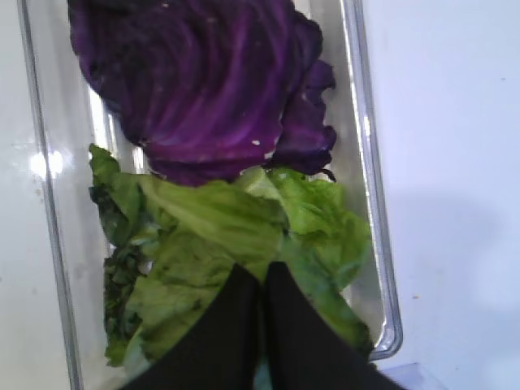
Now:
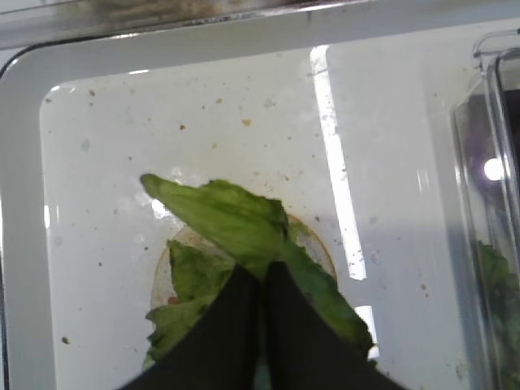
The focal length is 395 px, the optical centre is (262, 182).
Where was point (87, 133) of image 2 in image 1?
out of view
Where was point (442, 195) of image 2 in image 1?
[60, 98]
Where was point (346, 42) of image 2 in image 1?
out of view
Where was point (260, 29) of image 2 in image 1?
out of view
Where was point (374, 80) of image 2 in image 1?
out of view
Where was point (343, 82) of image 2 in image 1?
out of view
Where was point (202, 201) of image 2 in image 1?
moved
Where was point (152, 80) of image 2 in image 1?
out of view
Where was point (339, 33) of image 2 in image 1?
out of view
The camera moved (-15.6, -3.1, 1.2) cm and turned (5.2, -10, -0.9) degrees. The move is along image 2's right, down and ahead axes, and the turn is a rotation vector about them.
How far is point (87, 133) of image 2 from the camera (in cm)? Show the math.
In image 1: out of view, so can't triangulate
Estimated depth ~ 21.7 cm
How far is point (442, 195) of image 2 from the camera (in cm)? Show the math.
In image 1: (60, 98)
Lens distortion: small
Without the rotation = (60, 98) rotated by (-5.2, 10, 0.9) degrees = (144, 137)
Parallax in x = 144 - 442 = -298 px
Pixels from centre = 144 - 262 = -118 px
Depth = (focal length * move right - pixels from centre * move ahead) / parallax = (395 * (-15.6) - (-118) * 1.2) / (-298) = (-6162 - (-141.6)) / (-298) = -6020.4 / (-298) = 20.2 cm
